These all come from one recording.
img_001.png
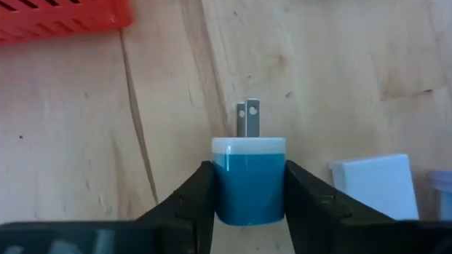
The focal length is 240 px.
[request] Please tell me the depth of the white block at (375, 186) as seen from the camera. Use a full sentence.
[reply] In this image, the depth of the white block at (375, 186) is roughly 10.7 centimeters.
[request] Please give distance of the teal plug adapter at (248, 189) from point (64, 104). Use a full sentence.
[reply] The distance from the teal plug adapter at (248, 189) to point (64, 104) is 9.4 centimeters.
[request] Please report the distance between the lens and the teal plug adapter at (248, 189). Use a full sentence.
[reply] The depth of the teal plug adapter at (248, 189) is 8.5 centimeters.
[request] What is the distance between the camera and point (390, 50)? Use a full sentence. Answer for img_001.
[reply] The z-distance from the camera to point (390, 50) is 13.0 centimeters.
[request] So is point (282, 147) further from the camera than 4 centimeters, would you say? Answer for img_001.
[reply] Yes
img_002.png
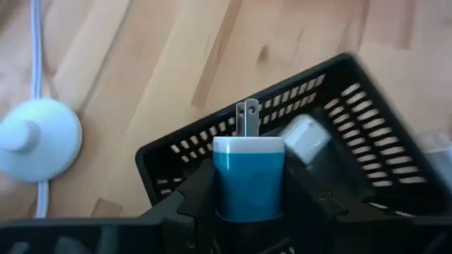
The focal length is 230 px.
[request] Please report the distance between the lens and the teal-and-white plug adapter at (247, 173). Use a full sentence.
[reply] The distance from the camera to the teal-and-white plug adapter at (247, 173) is 8.9 centimeters.
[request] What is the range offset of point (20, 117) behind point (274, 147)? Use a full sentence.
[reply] The depth of point (20, 117) exceeds that of point (274, 147) by 9.0 centimeters.
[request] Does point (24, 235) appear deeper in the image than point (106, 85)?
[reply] No
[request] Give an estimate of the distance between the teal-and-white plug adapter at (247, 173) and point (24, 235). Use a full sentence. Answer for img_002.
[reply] Point (24, 235) lies at a distance from the teal-and-white plug adapter at (247, 173) of about 6.6 centimeters.
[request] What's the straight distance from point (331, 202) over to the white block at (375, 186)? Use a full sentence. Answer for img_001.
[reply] The distance from point (331, 202) to the white block at (375, 186) is 5.6 centimeters.
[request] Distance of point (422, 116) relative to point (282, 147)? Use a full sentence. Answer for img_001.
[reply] Point (282, 147) and point (422, 116) sit about 9.7 centimeters from each other.
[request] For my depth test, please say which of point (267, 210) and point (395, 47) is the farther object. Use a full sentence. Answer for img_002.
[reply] Between point (267, 210) and point (395, 47), the object deeper in the scene is point (395, 47).
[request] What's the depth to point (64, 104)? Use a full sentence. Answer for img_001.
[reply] Point (64, 104) sits 11.1 centimeters from the camera.
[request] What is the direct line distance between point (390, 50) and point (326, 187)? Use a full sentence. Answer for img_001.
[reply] Taking depth into account, point (390, 50) and point (326, 187) are 10.1 centimeters apart.
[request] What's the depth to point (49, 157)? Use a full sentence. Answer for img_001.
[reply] Judging by eye, point (49, 157) is 10.8 centimeters from the camera.
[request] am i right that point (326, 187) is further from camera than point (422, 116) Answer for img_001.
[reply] No
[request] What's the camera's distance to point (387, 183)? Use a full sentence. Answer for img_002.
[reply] Point (387, 183) is at a depth of 15.7 centimeters.
